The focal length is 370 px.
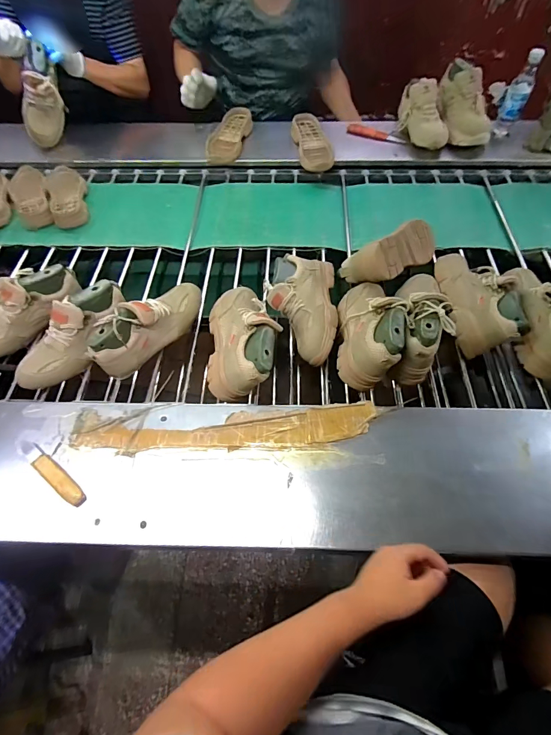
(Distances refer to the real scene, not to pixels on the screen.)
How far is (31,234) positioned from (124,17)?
37.80 inches

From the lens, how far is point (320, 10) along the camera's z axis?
1.351 meters

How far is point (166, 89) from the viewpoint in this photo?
1.568 m

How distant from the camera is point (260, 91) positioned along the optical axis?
4.722ft

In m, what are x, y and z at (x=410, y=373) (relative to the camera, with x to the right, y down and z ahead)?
(0.263, 0.011, 0.727)

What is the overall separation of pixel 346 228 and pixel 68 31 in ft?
3.977

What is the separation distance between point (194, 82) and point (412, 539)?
145.5 centimetres

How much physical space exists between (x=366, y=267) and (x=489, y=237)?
0.460 meters

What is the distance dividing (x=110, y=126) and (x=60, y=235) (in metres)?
0.845

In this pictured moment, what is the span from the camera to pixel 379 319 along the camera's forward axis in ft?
2.327

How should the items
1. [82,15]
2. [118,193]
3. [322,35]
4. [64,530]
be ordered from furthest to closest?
[322,35] → [82,15] → [118,193] → [64,530]

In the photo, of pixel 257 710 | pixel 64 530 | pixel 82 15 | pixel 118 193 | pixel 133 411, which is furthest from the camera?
pixel 82 15

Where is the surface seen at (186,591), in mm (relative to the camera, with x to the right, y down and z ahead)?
(-289, 726, 1207)

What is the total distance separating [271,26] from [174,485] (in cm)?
156.3

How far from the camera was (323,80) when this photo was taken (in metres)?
1.586

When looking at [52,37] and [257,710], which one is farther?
[52,37]

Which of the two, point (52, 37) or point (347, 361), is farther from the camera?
point (52, 37)

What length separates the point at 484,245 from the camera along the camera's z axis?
100.3 centimetres

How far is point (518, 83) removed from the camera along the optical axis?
1.175 metres

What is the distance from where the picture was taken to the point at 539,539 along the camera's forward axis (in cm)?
57.9

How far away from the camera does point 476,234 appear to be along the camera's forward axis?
102.3cm

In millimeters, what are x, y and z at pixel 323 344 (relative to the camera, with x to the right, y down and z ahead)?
(96, -46, 748)
